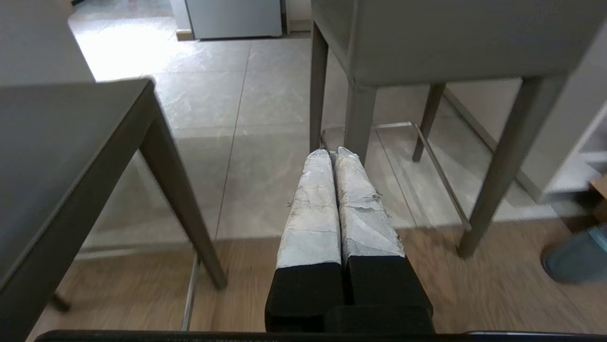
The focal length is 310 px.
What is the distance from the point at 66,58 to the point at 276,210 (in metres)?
0.878

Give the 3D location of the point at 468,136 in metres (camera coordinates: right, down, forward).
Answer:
(0.694, -0.157, 1.292)

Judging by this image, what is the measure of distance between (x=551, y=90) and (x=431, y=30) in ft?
0.890

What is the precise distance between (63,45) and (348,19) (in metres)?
1.004

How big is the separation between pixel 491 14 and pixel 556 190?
2.380 ft

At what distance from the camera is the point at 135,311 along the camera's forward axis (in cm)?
75.7

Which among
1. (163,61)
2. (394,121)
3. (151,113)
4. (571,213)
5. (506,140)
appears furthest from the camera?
(163,61)

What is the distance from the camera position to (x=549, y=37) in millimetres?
452

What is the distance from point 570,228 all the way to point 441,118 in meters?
0.650

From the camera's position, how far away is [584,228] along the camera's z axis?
3.051 feet

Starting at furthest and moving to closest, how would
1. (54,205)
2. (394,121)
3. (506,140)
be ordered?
(394,121)
(506,140)
(54,205)

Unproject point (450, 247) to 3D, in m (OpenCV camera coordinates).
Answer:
(0.427, 0.213, 0.888)

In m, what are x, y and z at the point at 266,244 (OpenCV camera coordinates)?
(-0.109, 0.207, 0.904)

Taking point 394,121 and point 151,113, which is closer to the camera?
point 151,113

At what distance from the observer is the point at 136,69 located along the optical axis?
184.5 centimetres

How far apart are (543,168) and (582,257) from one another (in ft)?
0.842

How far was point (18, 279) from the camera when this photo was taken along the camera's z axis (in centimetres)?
20.7

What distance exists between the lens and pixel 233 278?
2.712 ft

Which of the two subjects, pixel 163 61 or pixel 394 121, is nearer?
pixel 394 121

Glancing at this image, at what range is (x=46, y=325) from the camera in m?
0.743

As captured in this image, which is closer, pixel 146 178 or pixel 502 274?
pixel 502 274

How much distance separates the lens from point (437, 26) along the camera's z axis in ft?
1.392

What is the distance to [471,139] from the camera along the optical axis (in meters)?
1.269
